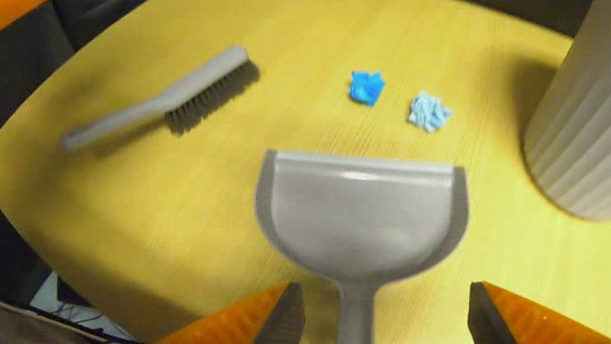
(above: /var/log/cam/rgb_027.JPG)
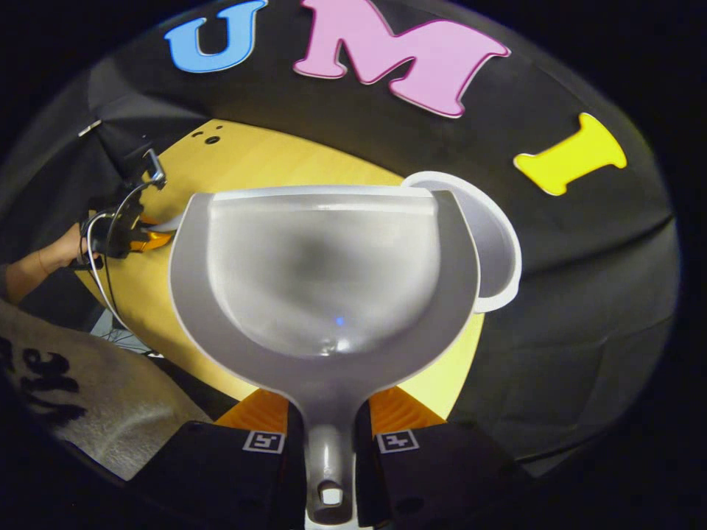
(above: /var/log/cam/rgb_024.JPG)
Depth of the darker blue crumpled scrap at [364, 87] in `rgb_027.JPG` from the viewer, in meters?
about 0.405 m
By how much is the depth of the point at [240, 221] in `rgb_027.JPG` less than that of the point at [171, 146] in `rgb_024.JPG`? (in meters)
0.223 m
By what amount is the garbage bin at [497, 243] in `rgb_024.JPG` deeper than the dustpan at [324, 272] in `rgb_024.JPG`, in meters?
about 0.217 m
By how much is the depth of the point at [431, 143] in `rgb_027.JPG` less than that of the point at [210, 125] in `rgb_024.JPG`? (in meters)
0.267 m
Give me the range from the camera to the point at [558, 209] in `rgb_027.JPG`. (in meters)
about 0.310 m
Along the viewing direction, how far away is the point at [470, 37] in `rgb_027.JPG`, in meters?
about 0.492 m
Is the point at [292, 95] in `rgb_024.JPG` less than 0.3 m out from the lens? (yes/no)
no
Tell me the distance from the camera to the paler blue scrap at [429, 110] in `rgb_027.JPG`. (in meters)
about 0.371 m
